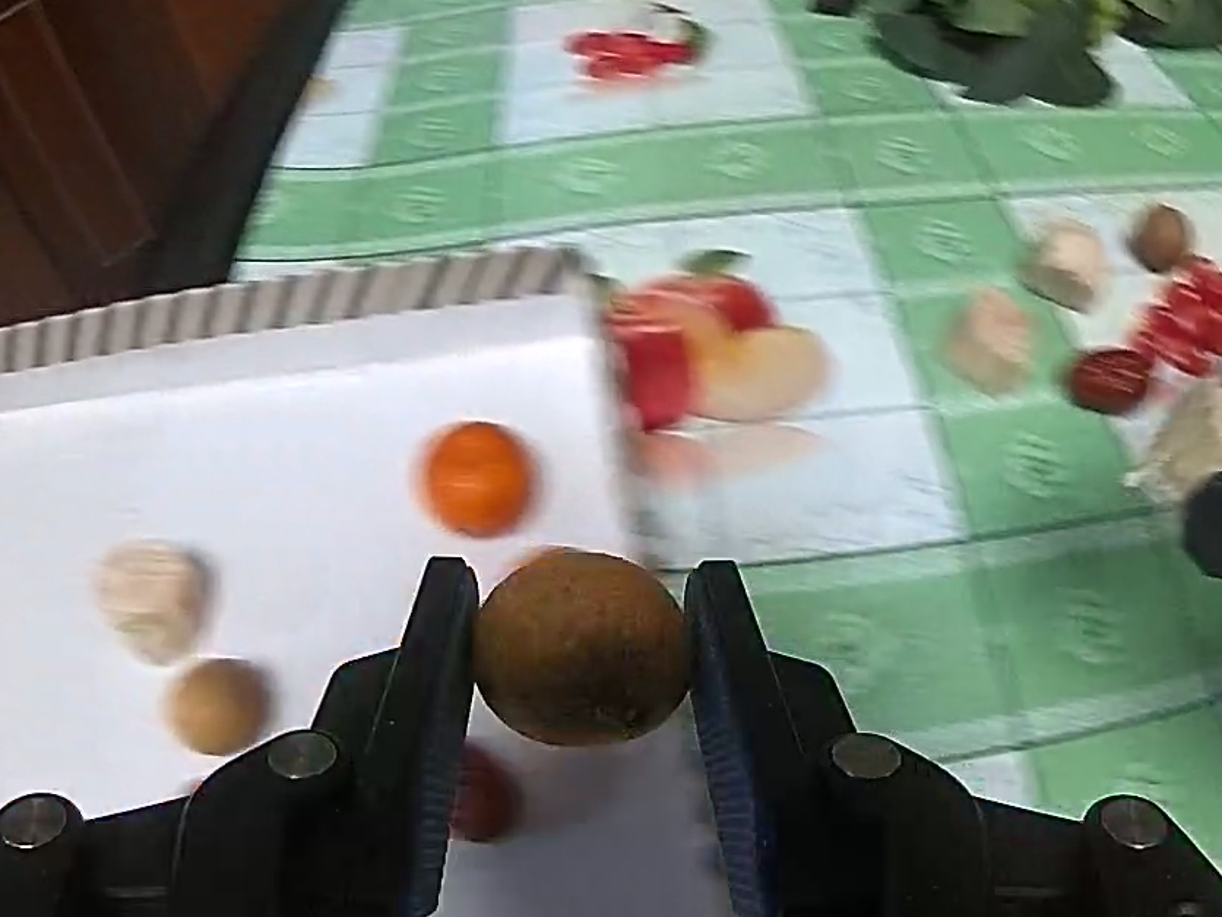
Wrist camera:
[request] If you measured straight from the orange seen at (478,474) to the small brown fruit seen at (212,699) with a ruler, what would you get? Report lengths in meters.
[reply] 0.088 metres.
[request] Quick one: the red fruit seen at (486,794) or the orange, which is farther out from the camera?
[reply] The orange.
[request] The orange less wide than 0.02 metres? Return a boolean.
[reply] False
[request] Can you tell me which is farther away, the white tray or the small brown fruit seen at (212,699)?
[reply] The white tray.
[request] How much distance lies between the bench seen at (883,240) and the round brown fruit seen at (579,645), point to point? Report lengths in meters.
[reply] 0.242 metres.
